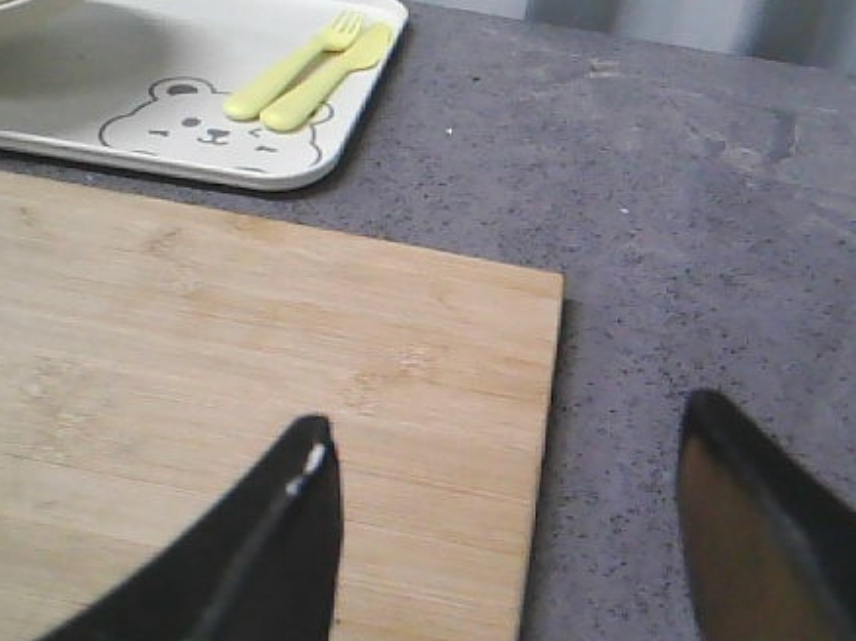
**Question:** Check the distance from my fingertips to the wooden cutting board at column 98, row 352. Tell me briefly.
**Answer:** Close to 282 millimetres.

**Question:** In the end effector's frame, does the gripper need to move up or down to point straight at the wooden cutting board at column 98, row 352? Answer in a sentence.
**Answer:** Move the gripper down.

